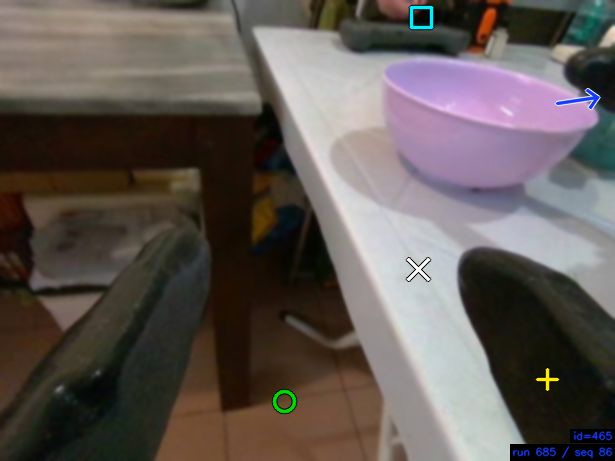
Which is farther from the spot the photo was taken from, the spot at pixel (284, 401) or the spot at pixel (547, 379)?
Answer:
the spot at pixel (284, 401)
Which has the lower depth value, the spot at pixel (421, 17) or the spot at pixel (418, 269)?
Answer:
the spot at pixel (418, 269)
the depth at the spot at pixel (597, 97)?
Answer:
20 cm
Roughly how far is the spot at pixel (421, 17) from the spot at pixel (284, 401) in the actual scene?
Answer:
80 cm
